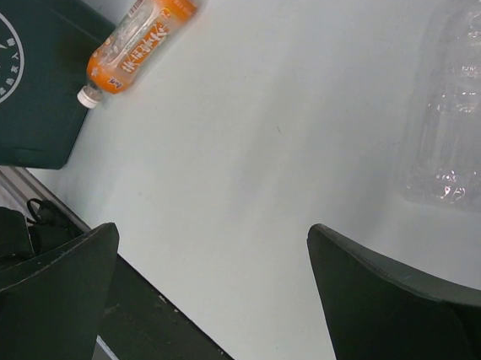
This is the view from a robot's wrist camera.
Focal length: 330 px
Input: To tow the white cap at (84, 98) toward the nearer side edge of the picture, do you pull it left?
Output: yes
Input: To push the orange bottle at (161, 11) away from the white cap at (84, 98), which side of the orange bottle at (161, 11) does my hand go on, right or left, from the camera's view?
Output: left
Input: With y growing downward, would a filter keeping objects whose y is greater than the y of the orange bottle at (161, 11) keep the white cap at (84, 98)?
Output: yes
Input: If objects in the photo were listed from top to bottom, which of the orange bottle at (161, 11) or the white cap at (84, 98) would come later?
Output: the white cap
